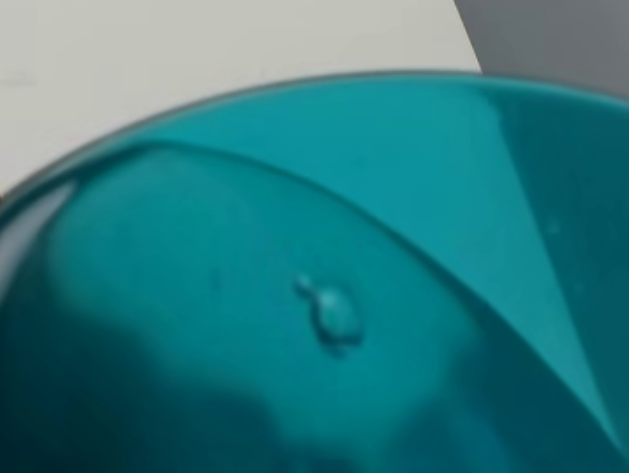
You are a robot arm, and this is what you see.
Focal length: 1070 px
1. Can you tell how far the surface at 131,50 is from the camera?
28.6 centimeters
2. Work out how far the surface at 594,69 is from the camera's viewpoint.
49.2 centimeters
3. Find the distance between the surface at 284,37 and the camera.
32.8 centimeters
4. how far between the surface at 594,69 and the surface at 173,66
26.3 centimeters
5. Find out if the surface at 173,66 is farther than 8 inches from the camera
yep
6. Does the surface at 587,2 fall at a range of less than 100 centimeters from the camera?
yep
